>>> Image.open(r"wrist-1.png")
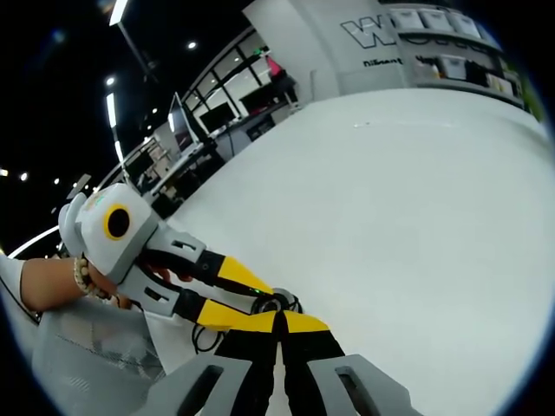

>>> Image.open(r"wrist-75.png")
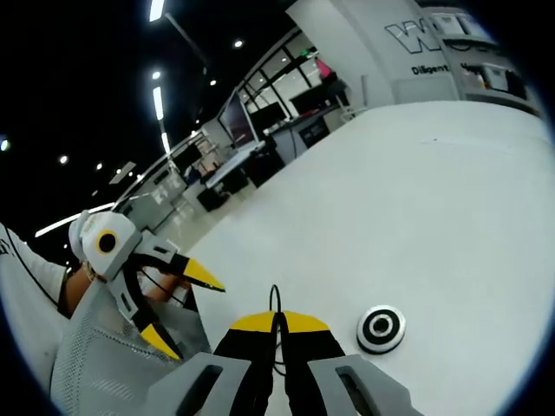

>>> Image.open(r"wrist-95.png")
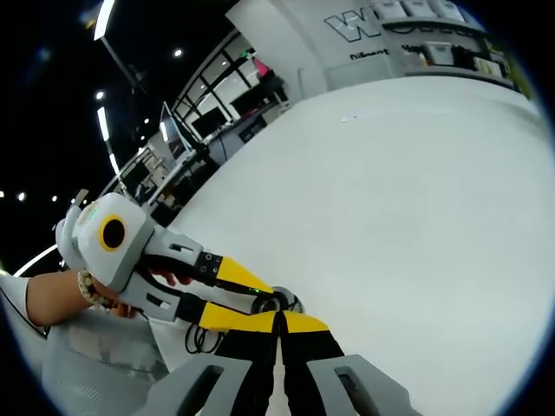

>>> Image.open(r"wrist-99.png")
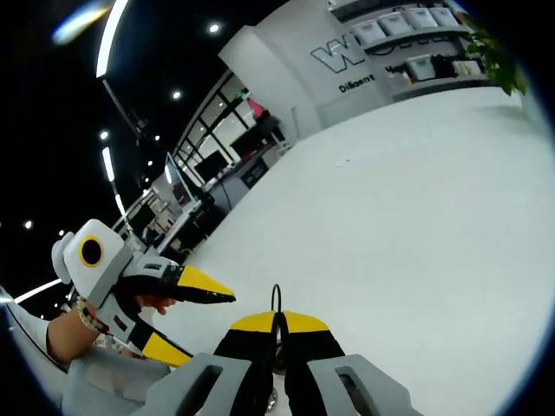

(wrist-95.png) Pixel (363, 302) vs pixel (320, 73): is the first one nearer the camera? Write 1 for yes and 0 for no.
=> 1
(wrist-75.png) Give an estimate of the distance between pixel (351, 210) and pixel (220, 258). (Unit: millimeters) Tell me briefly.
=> Around 272 mm, point to point.
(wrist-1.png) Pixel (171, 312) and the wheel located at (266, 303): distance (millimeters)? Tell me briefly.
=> Just about 75 mm.
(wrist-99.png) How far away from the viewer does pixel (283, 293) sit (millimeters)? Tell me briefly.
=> Approximately 230 mm.
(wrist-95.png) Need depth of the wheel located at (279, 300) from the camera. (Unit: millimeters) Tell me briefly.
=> I'd say 129 mm.
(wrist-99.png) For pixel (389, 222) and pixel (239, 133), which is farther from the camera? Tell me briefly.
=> That would be pixel (239, 133).
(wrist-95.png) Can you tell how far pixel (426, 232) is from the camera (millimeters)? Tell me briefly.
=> 119 mm or so.
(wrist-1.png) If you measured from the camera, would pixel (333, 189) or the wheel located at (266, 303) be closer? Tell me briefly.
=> The wheel located at (266, 303).
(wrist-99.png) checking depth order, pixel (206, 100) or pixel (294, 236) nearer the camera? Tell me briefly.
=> Pretty sure it's pixel (294, 236).
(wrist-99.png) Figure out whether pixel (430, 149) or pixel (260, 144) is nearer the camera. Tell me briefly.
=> Going with pixel (430, 149).
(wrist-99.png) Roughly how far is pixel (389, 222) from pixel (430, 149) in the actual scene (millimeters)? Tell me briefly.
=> Roughly 214 mm.
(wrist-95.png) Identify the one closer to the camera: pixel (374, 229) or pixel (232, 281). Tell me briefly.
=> Should be pixel (232, 281).
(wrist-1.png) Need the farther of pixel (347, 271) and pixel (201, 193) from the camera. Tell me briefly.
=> That would be pixel (201, 193).
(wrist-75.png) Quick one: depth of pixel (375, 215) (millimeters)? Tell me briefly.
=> About 235 mm.
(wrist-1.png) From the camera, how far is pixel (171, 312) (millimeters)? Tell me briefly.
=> 108 mm or so.
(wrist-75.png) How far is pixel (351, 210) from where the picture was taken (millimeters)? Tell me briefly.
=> Roughly 270 mm from the viewpoint.
